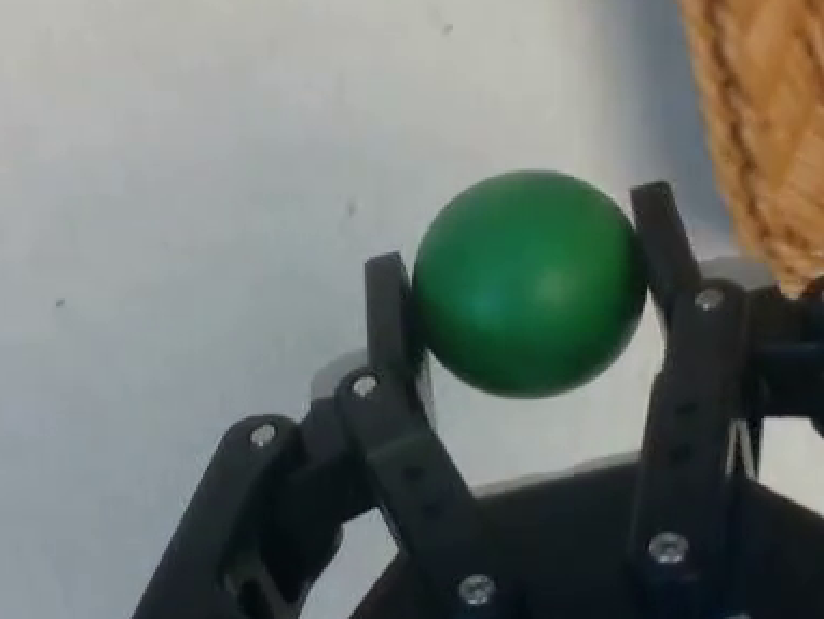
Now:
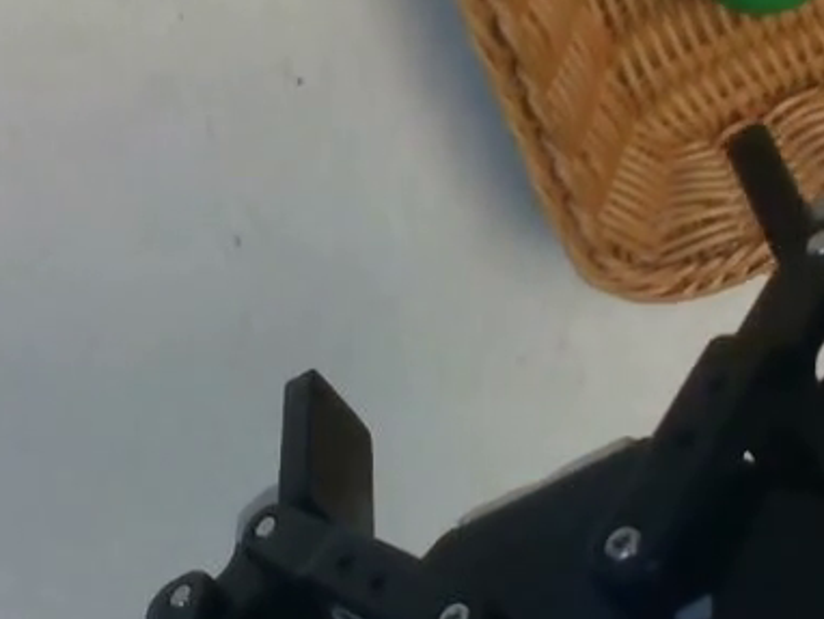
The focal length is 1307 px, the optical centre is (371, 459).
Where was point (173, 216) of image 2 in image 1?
[286, 169]
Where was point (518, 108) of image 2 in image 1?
[710, 53]
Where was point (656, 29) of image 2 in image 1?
out of view
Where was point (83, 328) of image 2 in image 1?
[168, 289]
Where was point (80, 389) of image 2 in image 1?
[156, 358]
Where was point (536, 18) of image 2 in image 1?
out of view
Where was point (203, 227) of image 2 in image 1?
[317, 185]
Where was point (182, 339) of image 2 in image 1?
[274, 312]
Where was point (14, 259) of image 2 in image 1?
[105, 202]
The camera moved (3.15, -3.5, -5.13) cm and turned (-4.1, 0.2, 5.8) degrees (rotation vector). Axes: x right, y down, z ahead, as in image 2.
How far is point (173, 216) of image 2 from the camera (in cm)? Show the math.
Match in image 1: (286, 169)
Lens distortion: small
With the camera's turn undone = (286, 169) rotated by (4.1, -0.2, -5.8) degrees = (246, 80)
Parallax in y = 80 − 216 = -136 px
Pixels from centre = 80 − 459 = -379 px
Depth = (focal length × move down − pixels from centre × move ahead) / parallax = (1307 × (-3.5) − (-379) × (-5.13)) / (-136) = (-4574.5 − 1944.27) / (-136) = -6518.77 / (-136) = 47.9 cm
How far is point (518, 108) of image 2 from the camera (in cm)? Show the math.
Match in image 1: (710, 53)
Lens distortion: small
With the camera's turn undone = (710, 53) rotated by (4.1, -0.2, -5.8) degrees = (665, -85)
Parallax in y = -85 − 108 = -193 px
Pixels from centre = -85 − 459 = -544 px
Depth = (focal length × move down − pixels from centre × move ahead) / parallax = (1307 × (-3.5) − (-544) × (-5.13)) / (-193) = (-4574.5 − 2790.72) / (-193) = -7365.22 / (-193) = 38.2 cm
